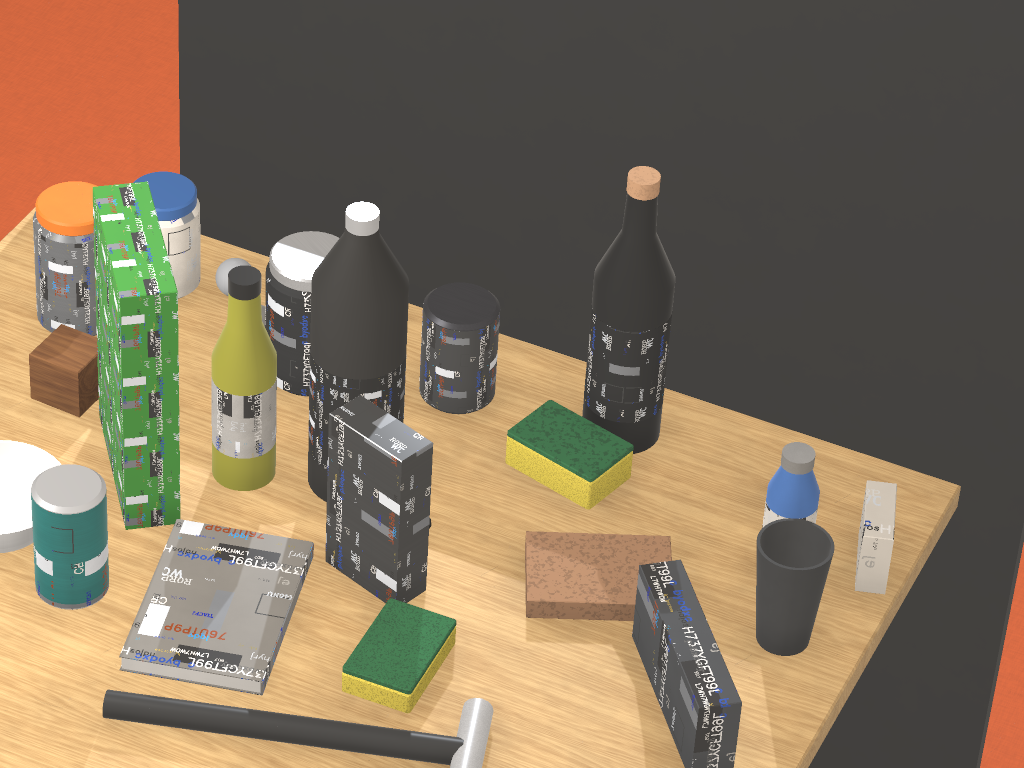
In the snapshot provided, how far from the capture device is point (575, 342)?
148.40 inches

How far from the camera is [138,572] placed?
3.12 metres

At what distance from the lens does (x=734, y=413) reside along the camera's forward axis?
10.977 ft

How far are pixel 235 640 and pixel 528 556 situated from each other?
0.939ft

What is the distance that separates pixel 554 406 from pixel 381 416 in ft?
0.93

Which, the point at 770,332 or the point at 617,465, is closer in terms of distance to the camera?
the point at 617,465

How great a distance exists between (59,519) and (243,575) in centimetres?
18.8

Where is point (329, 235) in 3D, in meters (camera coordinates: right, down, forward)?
(-0.175, -0.143, 3.298)

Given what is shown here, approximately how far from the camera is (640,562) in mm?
3136

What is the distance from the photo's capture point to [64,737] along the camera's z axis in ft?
9.70

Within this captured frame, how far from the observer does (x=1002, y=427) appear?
357.9 centimetres

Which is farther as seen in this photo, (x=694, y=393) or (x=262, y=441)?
(x=694, y=393)

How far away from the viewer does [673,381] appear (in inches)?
147.23

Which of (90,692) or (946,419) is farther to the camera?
(946,419)

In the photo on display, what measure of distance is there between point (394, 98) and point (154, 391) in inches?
28.14

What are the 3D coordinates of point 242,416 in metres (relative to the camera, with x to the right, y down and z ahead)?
(-0.248, 0.030, 3.161)

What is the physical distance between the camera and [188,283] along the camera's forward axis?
343.0cm
